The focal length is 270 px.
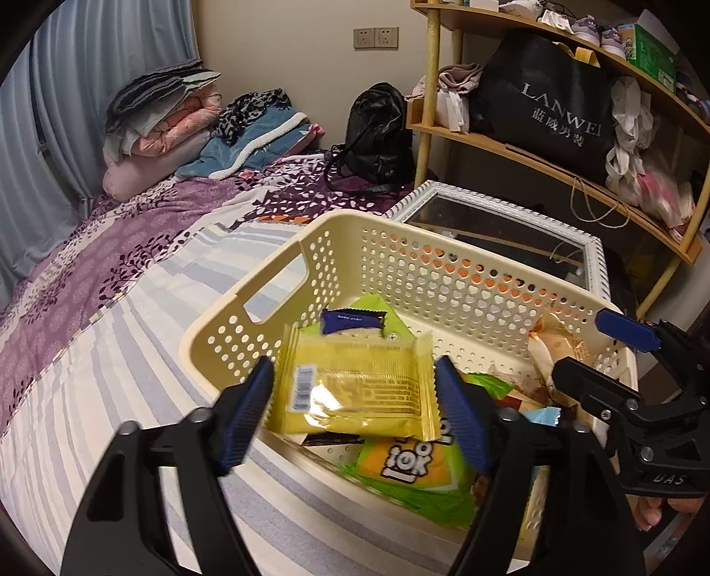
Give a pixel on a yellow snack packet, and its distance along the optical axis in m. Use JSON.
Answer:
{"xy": [355, 386], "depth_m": 0.122}

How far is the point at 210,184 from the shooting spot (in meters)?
0.834

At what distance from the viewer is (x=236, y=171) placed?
34.89 inches

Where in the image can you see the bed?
(111,355)

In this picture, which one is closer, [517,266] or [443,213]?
[517,266]

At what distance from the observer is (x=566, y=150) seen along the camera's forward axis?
36.9 cm

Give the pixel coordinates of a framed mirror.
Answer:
[502,222]

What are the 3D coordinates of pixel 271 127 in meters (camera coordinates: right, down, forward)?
(-0.327, -0.660, 0.930)

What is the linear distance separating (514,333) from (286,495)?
23.8 centimetres

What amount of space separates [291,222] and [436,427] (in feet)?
1.394

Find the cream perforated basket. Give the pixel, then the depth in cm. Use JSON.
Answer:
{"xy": [444, 275], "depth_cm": 22.8}

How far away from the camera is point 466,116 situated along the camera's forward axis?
0.488 meters

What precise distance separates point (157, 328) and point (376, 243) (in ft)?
1.017

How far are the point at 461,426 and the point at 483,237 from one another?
0.415 meters

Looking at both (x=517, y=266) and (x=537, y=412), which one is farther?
(x=517, y=266)

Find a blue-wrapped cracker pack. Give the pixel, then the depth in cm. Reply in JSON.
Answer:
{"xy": [353, 320], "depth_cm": 21.2}

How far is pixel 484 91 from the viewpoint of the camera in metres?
0.431

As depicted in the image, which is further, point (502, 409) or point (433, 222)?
point (433, 222)

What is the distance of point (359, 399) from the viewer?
0.386 feet

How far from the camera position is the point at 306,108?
0.968 m

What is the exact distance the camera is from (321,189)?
74.4 cm

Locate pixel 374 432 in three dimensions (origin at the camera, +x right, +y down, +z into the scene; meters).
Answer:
(0.010, 0.063, 0.110)
